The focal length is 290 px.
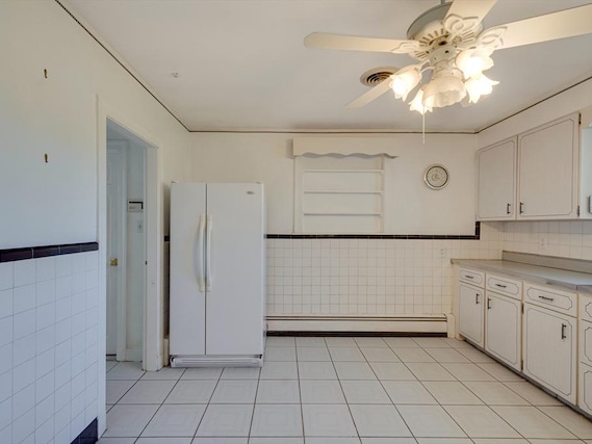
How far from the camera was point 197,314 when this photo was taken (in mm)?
2643

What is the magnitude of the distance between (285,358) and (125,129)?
2.43 metres

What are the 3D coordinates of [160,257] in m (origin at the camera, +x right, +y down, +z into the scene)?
(-1.23, 0.32, 2.61)

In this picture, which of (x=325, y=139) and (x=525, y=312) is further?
(x=325, y=139)

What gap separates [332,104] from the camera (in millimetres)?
2725

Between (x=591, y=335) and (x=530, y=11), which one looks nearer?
(x=530, y=11)

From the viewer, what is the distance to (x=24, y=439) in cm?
121

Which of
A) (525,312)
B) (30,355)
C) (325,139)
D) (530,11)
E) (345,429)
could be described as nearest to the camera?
(30,355)

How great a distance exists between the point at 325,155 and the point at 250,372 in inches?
95.9

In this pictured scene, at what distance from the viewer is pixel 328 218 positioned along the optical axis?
3527mm

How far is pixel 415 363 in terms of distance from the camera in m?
2.81

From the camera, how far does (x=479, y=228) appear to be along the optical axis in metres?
3.54

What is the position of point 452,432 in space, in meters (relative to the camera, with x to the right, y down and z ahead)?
(0.99, 1.34, 1.90)

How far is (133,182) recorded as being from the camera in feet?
9.09

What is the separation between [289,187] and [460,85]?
2.34 metres

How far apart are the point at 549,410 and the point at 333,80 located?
2.86 m

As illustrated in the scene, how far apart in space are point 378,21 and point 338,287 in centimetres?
266

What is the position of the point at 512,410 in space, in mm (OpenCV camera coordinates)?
(1536, 1341, 2138)

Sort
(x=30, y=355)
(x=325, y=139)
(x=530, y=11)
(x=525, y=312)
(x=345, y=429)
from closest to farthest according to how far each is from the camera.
1. (x=30, y=355)
2. (x=530, y=11)
3. (x=345, y=429)
4. (x=525, y=312)
5. (x=325, y=139)

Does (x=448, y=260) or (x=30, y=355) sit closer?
(x=30, y=355)

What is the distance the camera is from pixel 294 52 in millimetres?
1874

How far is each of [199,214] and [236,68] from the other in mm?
1263

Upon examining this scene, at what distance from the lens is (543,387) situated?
2333 mm
